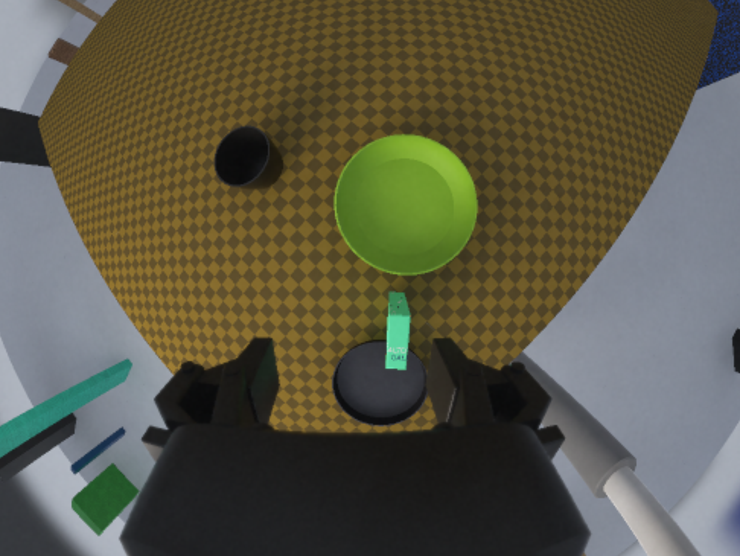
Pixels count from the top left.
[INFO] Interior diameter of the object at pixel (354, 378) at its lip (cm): 9
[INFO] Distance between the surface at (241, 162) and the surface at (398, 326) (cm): 22
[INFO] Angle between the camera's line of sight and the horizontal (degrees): 82
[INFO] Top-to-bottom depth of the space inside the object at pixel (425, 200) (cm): 2
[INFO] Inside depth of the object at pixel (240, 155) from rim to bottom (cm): 4
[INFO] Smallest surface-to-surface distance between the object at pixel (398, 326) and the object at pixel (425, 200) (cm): 2
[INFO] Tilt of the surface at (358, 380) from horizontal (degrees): 0
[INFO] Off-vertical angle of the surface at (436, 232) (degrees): 89
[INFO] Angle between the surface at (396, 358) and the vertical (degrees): 90
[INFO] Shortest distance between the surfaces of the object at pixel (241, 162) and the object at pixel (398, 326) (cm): 15
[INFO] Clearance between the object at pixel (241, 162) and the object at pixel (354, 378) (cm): 17
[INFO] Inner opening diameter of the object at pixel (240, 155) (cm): 5
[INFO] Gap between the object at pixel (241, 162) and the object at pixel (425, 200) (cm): 6
